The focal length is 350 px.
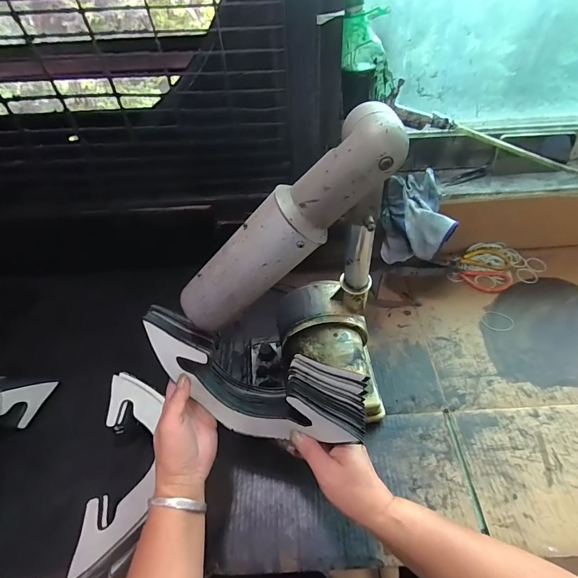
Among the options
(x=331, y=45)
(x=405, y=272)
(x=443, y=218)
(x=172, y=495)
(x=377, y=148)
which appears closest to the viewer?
(x=377, y=148)

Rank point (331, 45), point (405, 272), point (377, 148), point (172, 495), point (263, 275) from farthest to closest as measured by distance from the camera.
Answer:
point (405, 272)
point (331, 45)
point (172, 495)
point (263, 275)
point (377, 148)

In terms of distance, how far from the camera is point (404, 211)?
606 millimetres

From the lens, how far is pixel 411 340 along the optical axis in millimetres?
661

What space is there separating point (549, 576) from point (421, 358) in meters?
0.360

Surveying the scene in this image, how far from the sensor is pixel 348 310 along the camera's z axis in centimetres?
47.0

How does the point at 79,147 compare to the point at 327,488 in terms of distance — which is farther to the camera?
the point at 79,147

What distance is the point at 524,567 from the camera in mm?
303

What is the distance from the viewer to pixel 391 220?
615mm

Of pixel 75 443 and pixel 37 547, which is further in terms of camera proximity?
pixel 75 443

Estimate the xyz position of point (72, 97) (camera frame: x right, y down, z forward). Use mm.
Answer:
(-329, -291, 535)

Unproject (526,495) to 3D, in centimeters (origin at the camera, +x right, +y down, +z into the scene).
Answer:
(34.0, 29.5, 48.3)

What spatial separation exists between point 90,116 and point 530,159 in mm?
796

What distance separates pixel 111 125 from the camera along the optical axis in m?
0.567

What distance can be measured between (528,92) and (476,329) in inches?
19.32

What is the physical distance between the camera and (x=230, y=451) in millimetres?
549

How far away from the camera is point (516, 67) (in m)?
0.646

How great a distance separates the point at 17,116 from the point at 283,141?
42.4 centimetres

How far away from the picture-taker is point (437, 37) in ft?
1.941

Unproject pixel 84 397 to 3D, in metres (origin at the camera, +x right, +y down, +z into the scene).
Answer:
(-0.366, 0.195, 0.629)

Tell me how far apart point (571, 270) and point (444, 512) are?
0.635 meters

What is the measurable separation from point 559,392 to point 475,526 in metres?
0.273

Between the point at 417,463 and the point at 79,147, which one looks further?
the point at 79,147
